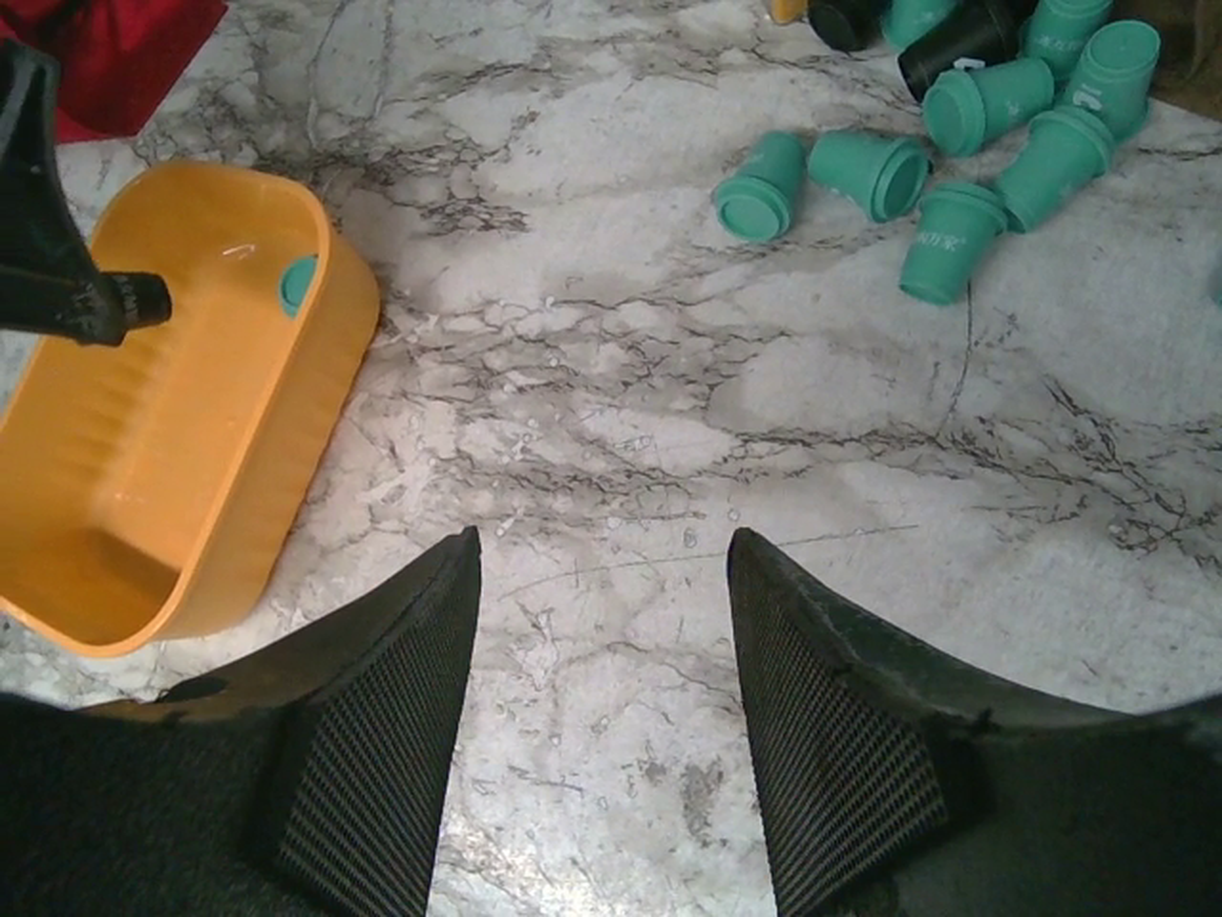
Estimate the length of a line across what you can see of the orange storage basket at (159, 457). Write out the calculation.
True size ≈ 24.0 cm
Opposite edges: (68, 649), (278, 178)
Size in the image = √((278 - 68)² + (649 - 178)²) = 516 px
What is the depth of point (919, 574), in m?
0.302
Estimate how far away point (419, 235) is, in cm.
41.7
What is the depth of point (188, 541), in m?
0.413
